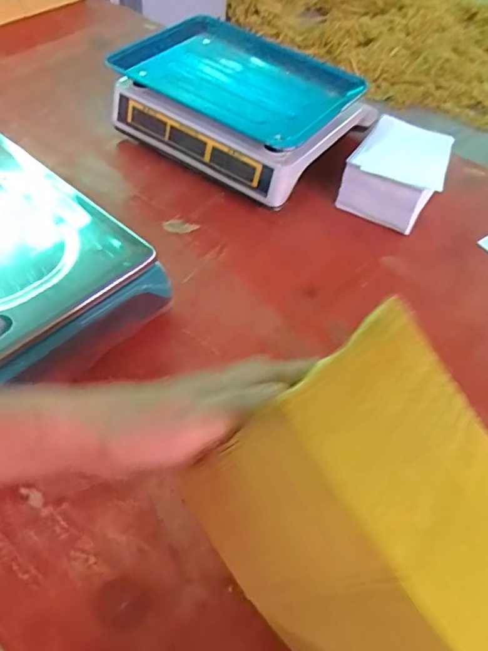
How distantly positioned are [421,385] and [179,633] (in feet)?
0.916

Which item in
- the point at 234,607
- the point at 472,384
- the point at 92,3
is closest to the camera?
the point at 234,607

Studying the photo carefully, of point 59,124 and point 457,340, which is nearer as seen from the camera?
point 457,340

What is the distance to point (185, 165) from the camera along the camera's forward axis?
2.483ft

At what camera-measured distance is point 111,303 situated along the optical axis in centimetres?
48.6

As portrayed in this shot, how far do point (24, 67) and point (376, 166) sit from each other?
2.193ft

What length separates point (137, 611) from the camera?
0.393m

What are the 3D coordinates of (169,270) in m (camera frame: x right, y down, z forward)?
(-0.093, -0.068, 0.614)

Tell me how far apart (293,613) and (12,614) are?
0.232m

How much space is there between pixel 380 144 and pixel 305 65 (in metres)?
0.209

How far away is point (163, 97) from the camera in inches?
28.19

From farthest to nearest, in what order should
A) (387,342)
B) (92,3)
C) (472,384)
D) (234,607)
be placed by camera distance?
(92,3)
(472,384)
(234,607)
(387,342)

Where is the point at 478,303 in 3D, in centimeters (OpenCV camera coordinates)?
(30.1, -2.9, 63.3)

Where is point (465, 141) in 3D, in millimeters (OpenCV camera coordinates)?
(1103, -914, 2449)

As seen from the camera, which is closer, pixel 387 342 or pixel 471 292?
pixel 387 342

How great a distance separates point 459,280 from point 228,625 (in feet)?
1.645

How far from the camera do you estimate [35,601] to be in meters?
0.392

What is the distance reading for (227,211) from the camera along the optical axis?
2.322 ft

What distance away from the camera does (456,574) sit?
9.36 inches

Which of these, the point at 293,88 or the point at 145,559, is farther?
the point at 293,88

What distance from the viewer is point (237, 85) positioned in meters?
0.734

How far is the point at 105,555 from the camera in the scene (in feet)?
1.368

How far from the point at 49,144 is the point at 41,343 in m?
0.466
